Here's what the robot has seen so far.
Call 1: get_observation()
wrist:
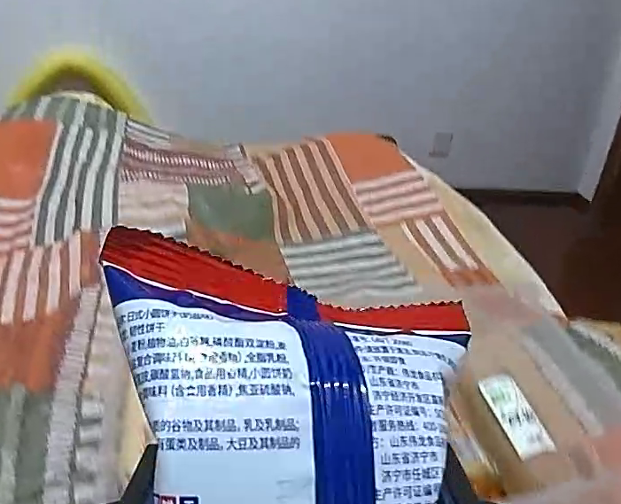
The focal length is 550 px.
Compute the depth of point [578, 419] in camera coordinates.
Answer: 12.7 in
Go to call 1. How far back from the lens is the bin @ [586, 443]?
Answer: 12.0 in
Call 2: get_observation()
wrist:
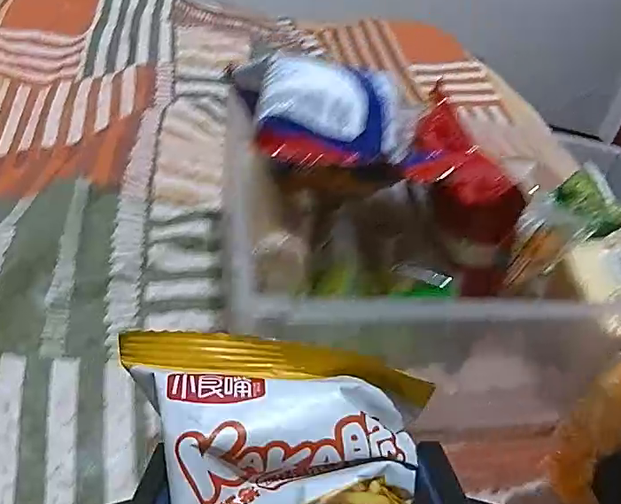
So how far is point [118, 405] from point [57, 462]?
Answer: 1.4 in
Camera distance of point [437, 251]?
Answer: 8.8 in
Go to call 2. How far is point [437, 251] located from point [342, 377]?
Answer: 5.1 in
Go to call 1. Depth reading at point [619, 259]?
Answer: 76.1 in
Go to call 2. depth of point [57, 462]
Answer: 7.1 in
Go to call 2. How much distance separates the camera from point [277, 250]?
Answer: 7.5 in
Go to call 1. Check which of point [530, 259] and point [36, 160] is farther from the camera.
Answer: point [530, 259]
